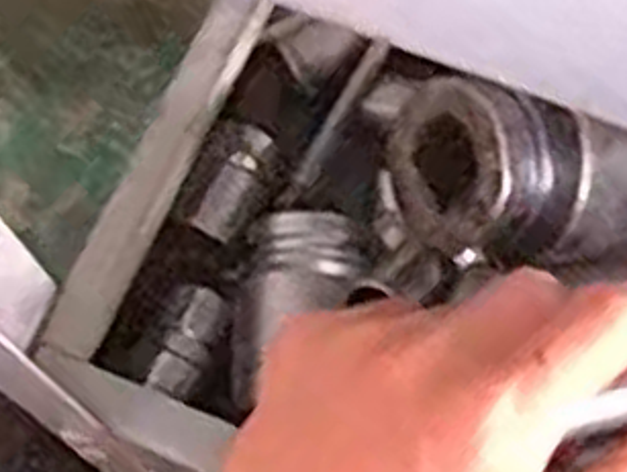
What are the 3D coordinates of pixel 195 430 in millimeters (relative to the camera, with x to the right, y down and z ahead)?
(-31, 51, 362)

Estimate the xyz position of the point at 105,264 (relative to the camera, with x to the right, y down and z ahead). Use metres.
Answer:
(-0.056, 0.008, 0.363)

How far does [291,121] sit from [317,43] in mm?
25

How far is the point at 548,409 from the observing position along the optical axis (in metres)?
0.295

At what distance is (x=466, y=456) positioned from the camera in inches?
11.16

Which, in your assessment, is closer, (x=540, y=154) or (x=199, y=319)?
(x=540, y=154)

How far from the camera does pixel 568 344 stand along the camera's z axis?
29.7 centimetres

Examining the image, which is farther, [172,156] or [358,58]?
[358,58]

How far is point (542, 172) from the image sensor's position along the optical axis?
1.118ft

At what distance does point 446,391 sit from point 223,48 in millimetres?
137

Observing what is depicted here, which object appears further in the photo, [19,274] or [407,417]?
[19,274]

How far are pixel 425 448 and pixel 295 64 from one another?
16.1 cm

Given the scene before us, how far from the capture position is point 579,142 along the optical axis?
0.339m

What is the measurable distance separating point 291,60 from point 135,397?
115 millimetres

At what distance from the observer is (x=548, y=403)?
11.54 inches

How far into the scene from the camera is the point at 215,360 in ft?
1.289

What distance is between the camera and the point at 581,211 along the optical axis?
34.5cm

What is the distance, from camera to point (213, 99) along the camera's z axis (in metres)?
0.378

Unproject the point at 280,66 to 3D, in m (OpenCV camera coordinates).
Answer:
(-0.010, -0.052, 0.413)

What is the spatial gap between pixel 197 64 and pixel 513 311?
122mm

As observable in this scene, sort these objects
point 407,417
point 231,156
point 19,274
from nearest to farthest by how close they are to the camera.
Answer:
point 407,417 < point 19,274 < point 231,156

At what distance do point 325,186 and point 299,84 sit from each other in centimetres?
3.4

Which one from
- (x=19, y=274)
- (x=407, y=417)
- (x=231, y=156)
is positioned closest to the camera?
(x=407, y=417)
